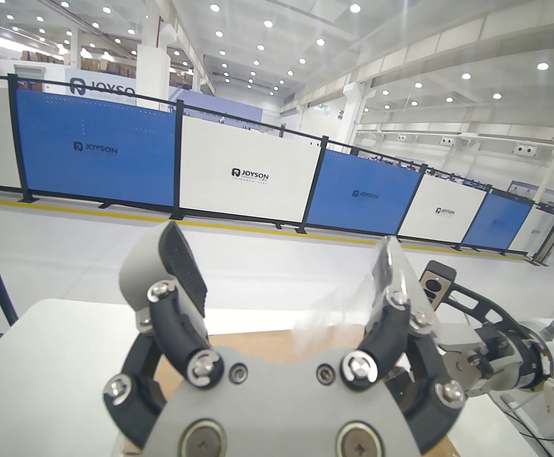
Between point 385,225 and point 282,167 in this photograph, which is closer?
point 282,167

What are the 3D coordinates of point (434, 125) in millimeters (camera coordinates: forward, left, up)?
(5358, -4108, 2807)

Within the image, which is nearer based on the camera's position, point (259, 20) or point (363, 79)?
point (259, 20)

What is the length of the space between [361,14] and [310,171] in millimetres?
4007

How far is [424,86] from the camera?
4.998 meters

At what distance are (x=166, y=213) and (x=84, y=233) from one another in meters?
0.772

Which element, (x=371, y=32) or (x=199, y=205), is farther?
(x=371, y=32)

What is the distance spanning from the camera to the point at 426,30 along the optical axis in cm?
377.1

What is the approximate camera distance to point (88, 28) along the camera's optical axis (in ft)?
13.288

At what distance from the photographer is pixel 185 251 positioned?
106 millimetres

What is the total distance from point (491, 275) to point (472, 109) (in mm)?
4441

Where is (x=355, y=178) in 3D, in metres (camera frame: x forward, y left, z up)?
(2.584, -0.929, 0.628)

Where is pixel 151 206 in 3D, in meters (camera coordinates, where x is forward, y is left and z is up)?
(2.230, 1.431, 0.248)

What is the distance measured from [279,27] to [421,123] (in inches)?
175.11

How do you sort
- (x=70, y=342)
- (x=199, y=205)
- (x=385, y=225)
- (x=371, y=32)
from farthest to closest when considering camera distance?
1. (x=371, y=32)
2. (x=385, y=225)
3. (x=199, y=205)
4. (x=70, y=342)

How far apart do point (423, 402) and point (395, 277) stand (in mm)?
46

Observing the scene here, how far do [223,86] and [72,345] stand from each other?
8.041 meters

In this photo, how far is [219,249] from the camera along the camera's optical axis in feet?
6.449

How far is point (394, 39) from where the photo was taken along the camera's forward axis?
4238mm

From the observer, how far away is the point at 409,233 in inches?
123.09

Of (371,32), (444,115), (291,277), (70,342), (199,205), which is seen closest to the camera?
(70,342)

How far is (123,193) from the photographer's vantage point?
6.890ft

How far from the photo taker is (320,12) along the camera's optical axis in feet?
12.744
